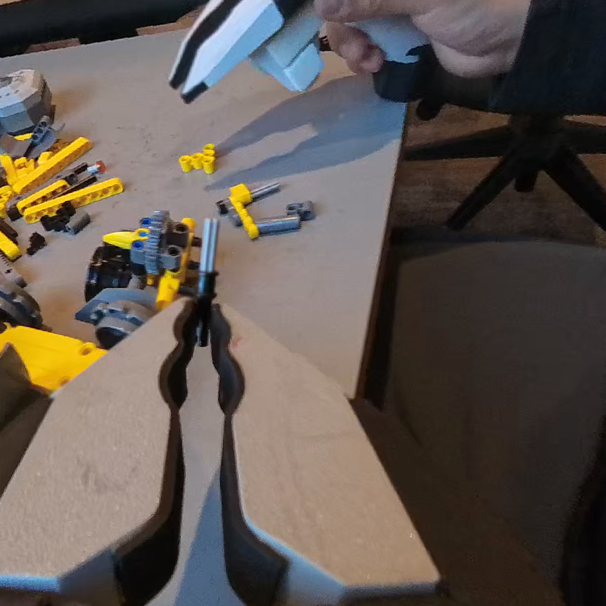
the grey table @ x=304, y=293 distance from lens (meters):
0.246
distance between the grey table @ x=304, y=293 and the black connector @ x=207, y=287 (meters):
0.106
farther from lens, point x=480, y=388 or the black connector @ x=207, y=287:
point x=480, y=388
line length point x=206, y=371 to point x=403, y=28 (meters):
0.241
